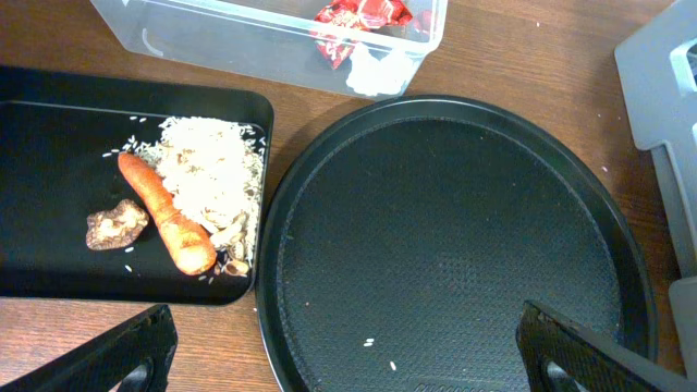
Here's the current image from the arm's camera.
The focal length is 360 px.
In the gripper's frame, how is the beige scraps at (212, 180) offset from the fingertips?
Left: 114 mm, down: 46 mm, forward: 202 mm.

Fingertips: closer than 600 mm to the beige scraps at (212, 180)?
Yes.

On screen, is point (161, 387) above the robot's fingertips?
No.

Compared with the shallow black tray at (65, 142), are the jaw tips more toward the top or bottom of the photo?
Bottom.

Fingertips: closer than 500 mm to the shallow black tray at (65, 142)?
Yes.

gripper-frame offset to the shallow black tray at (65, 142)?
Left: 251 mm, down: 20 mm, forward: 228 mm.

